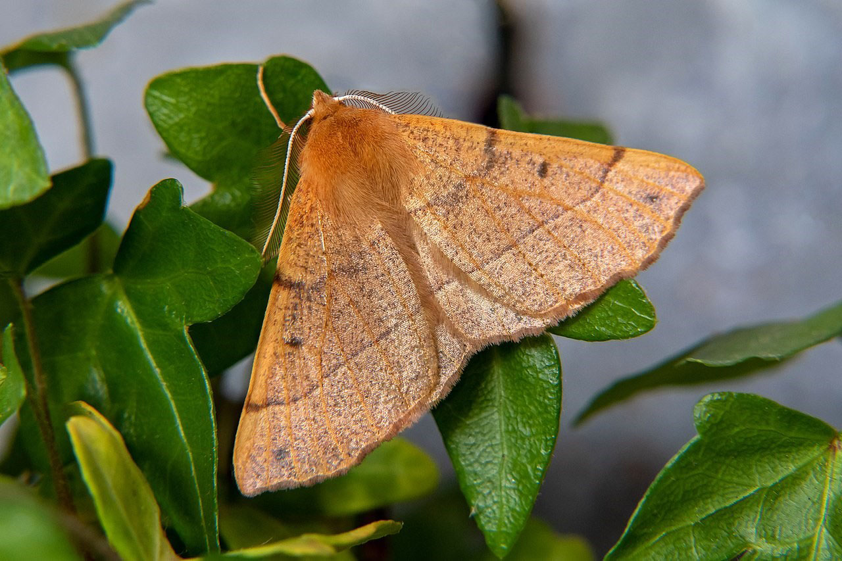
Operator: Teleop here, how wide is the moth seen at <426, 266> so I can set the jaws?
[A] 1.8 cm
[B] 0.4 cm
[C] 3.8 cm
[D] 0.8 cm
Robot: C
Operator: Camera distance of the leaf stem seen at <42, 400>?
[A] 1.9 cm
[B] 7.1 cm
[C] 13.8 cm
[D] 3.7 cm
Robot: B
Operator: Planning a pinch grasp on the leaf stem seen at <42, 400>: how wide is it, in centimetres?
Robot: 0.1 cm.
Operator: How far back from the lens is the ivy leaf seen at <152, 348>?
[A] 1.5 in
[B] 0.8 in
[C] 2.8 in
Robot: C
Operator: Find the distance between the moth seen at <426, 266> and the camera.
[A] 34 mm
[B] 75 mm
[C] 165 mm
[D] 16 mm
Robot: B
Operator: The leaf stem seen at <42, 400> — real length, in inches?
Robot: 0.7 in.
